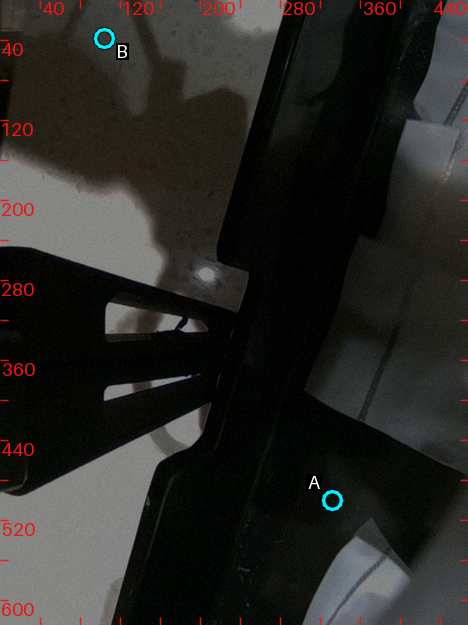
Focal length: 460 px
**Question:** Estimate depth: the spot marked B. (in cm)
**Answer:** 18.3 centimetres

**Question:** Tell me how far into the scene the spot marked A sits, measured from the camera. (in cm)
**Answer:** 13.3 centimetres

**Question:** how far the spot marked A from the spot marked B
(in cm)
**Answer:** 19.3 centimetres

